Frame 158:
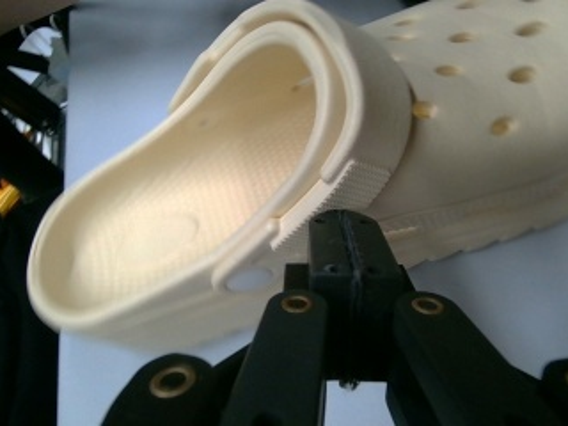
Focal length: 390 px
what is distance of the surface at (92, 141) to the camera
Estimated at 26.8 cm.

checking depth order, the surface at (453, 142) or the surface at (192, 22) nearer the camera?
The surface at (453, 142) is closest.

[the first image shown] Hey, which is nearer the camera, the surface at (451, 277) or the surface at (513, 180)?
The closer one is the surface at (513, 180).

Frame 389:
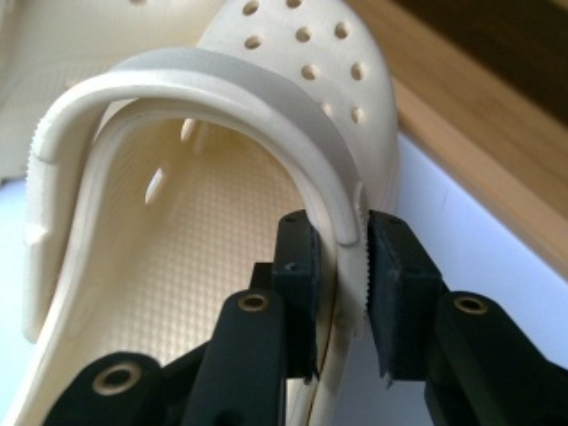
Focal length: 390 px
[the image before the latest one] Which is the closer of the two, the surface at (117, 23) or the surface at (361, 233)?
Going with the surface at (361, 233).

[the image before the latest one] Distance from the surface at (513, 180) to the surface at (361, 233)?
About 8.1 cm, straight-line.

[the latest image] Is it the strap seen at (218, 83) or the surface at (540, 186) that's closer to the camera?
the strap seen at (218, 83)

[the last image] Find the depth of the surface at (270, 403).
The surface at (270, 403) sits about 4.8 cm away.

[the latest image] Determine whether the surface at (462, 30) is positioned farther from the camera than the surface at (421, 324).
Yes

